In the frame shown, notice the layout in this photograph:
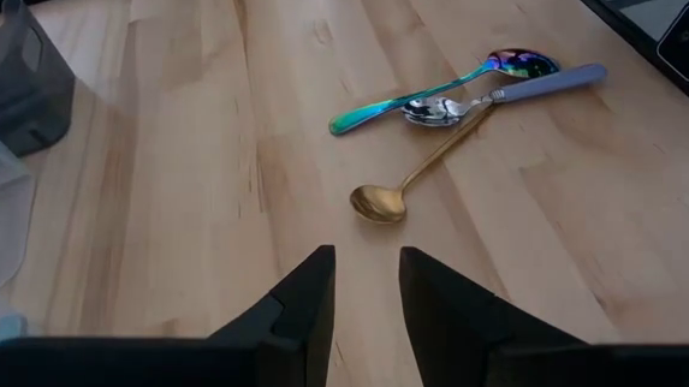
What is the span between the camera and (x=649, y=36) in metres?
0.340

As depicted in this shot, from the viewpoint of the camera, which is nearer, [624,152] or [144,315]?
[144,315]

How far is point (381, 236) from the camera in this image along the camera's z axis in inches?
10.55

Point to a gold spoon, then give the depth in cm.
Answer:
(414, 172), 29.3 cm

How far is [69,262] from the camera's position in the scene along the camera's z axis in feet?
0.938

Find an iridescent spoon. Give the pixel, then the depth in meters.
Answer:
(518, 64), 0.326 meters

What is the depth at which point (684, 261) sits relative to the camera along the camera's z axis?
0.769 feet

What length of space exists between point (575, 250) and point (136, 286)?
0.294 m

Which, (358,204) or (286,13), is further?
(286,13)

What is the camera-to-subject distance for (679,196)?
0.849 ft

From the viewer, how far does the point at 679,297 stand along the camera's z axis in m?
0.223

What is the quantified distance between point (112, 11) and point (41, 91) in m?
0.211

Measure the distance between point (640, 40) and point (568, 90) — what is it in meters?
0.088

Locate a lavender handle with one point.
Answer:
(506, 91)

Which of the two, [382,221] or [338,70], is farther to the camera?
[338,70]

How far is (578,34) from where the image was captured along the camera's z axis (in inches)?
14.20

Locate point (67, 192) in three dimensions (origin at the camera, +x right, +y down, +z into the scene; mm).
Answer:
(-237, -1, 327)

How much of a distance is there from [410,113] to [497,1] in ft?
0.638

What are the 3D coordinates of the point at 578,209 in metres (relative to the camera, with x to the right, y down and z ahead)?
(0.157, 0.011, 0.262)

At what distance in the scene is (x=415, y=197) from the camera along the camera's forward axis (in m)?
0.283
